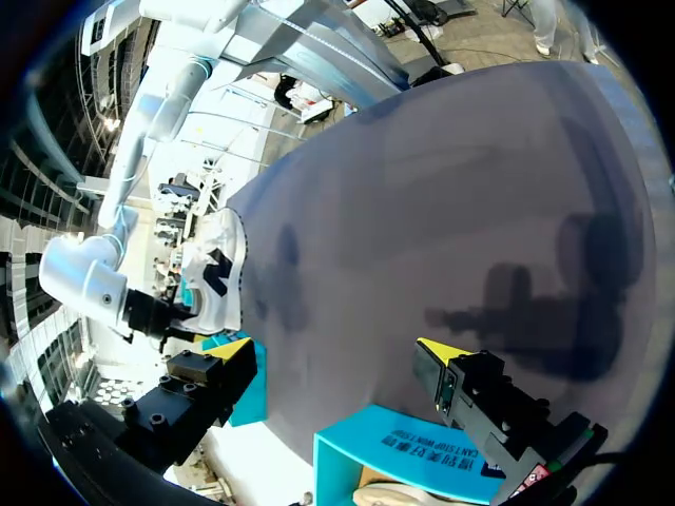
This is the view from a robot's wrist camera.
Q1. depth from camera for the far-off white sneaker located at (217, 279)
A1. 15.9 inches

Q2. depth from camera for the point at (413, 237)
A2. 13.6 inches

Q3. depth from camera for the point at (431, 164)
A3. 13.1 inches

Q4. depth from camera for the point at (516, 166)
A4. 8.9 inches

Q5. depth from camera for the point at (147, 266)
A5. 188.9 inches

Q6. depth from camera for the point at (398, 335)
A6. 13.5 inches

